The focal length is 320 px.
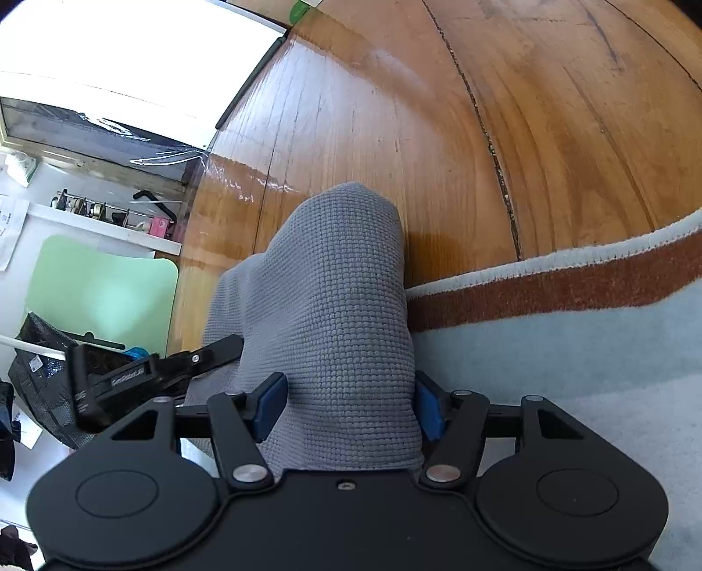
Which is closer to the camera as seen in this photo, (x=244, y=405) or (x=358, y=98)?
(x=244, y=405)

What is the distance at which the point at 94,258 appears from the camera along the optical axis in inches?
34.78

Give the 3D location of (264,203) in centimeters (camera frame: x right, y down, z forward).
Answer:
(-11.6, -14.5, 43.8)

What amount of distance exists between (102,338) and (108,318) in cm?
7.0

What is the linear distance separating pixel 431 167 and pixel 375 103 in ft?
0.407

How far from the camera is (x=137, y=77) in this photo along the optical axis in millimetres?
962

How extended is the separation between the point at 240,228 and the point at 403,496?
515 mm

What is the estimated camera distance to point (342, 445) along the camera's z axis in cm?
11.8

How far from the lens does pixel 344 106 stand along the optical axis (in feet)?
1.027

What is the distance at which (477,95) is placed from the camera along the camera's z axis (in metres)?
0.171

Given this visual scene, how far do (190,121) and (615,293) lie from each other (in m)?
1.744

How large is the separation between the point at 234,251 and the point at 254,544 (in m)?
0.507

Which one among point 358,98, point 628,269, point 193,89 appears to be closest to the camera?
point 628,269

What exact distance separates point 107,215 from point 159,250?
1231mm

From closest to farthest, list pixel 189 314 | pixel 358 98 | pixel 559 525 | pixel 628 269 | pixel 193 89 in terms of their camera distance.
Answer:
pixel 559 525
pixel 628 269
pixel 358 98
pixel 189 314
pixel 193 89

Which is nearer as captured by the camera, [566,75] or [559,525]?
[559,525]

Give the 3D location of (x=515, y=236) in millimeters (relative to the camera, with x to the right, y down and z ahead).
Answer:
(81, -34, 141)

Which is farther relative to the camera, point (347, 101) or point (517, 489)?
point (347, 101)

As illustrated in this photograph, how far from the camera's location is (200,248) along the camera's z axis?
78.3 centimetres

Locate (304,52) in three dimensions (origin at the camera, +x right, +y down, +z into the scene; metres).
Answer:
(-0.090, -0.546, 0.546)

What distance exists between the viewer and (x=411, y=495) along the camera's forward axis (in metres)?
0.052

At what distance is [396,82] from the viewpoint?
24.8cm

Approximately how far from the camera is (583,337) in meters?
0.106
